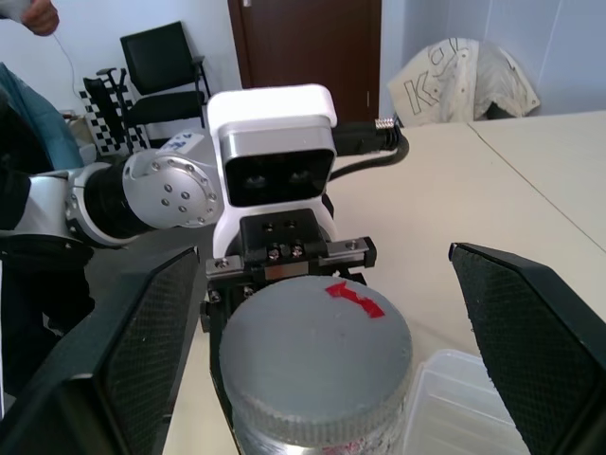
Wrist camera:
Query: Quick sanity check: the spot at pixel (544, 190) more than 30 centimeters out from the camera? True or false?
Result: true
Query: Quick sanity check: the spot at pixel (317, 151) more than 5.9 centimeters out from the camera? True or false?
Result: true
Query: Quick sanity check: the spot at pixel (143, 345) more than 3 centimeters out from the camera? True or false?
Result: true
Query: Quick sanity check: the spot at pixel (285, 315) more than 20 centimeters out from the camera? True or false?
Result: false
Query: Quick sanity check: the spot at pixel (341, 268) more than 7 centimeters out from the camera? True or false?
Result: true
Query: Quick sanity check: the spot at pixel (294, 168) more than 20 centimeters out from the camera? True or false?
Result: false
